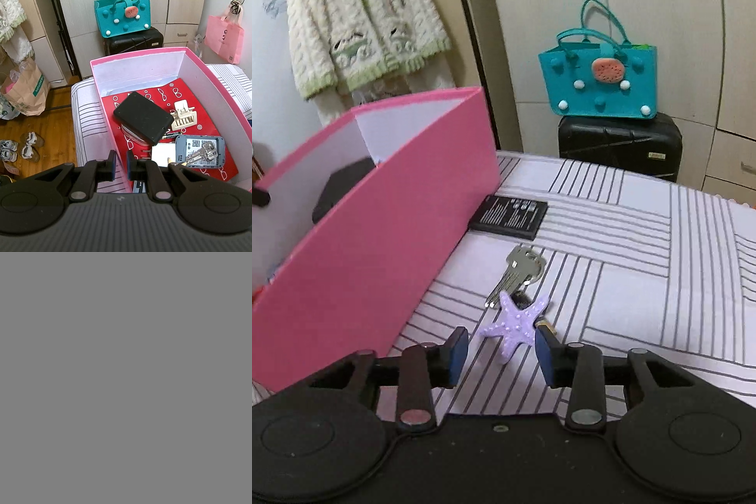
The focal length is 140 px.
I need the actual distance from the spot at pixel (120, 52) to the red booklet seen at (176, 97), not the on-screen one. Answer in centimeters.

59 centimetres

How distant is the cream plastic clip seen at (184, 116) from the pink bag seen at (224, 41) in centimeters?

89 centimetres

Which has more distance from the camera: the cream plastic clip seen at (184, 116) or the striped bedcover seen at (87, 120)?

The striped bedcover

